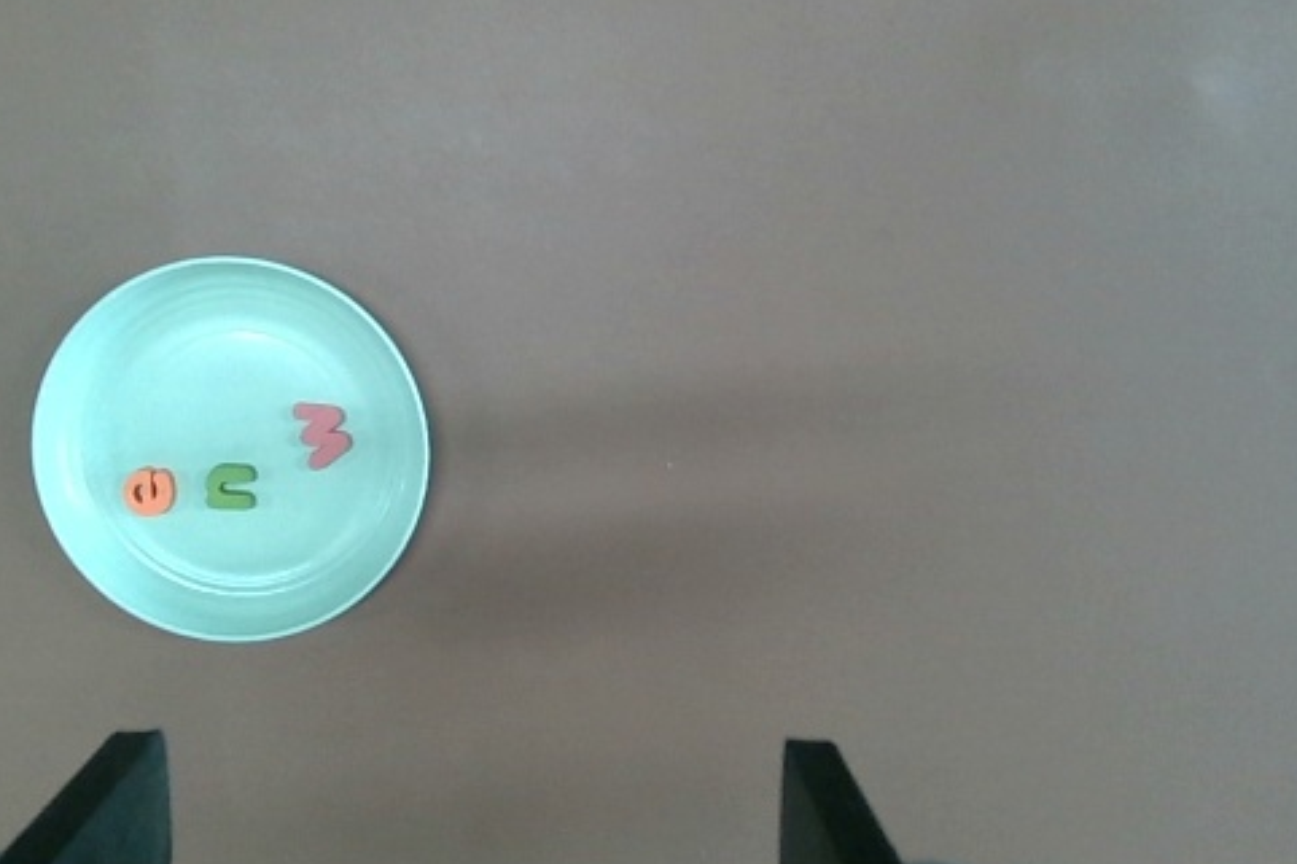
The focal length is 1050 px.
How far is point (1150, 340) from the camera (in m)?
0.566
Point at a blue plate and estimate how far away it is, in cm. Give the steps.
Location: (227, 418)
Opposite edges: (33, 449), (429, 449)
Apparent size = 429 - 33 = 396 px
Actual size ~ 19.9 cm
Distance from the camera = focal length * actual size / apparent size = 1050 * 19.9 / 396 = 52.8 cm
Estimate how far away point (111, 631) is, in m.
0.560
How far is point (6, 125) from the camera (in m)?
0.524
